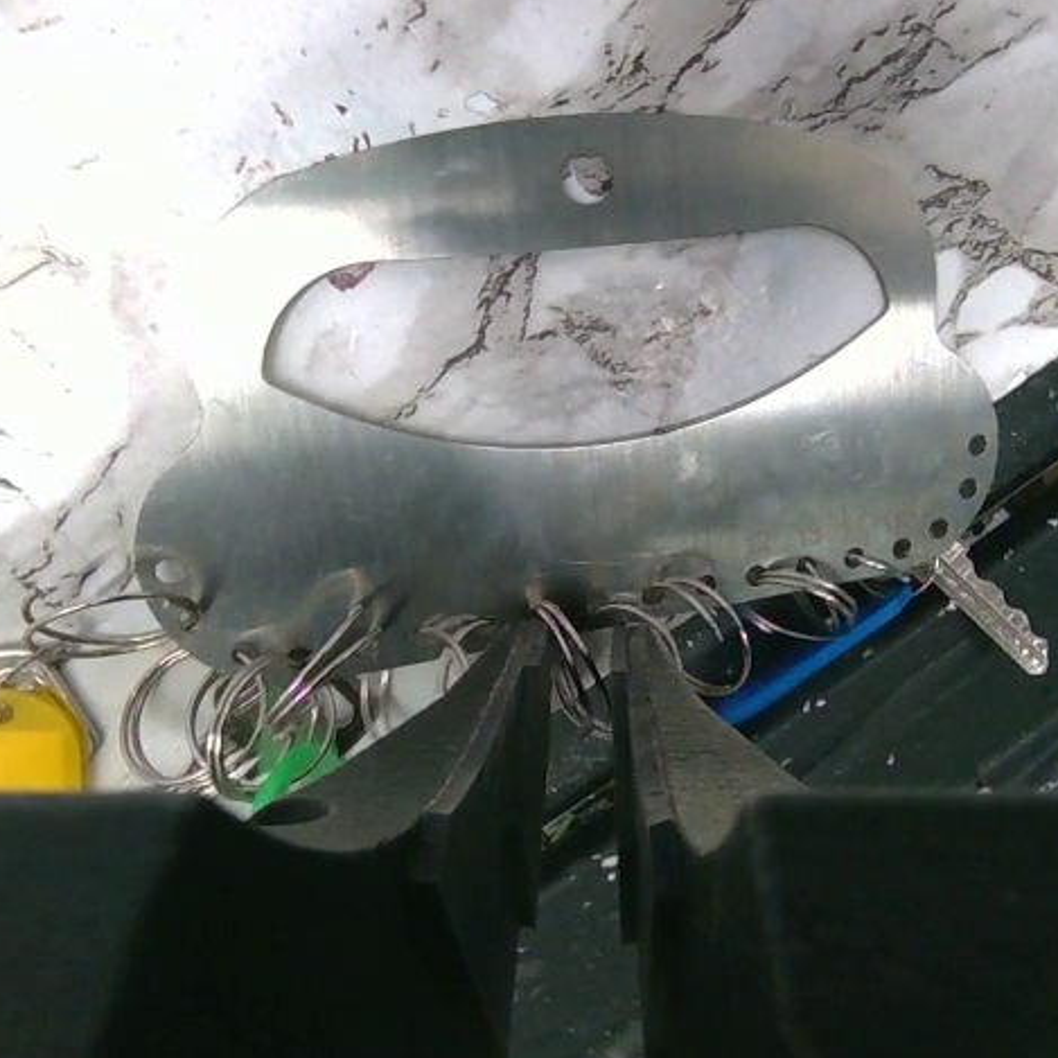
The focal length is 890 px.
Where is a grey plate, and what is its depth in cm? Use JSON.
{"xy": [301, 506], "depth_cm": 14.0}
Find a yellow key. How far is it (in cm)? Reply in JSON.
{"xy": [30, 747], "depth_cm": 13.7}
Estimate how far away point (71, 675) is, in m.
0.14
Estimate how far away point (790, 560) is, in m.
0.16
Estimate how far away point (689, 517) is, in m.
0.16
